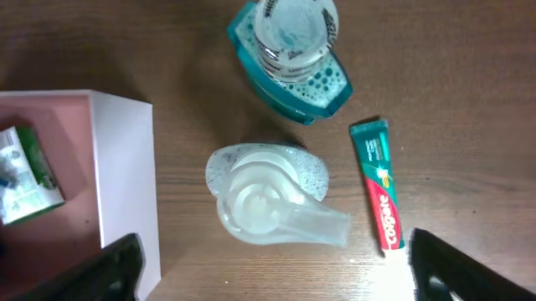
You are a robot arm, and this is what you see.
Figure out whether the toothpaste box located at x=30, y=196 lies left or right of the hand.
Left
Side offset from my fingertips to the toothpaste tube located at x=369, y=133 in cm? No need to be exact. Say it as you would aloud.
Right: ten centimetres
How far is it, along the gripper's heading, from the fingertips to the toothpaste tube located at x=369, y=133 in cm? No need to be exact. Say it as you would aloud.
Seventeen centimetres
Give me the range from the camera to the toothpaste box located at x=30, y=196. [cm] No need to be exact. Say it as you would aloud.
Twenty-six centimetres
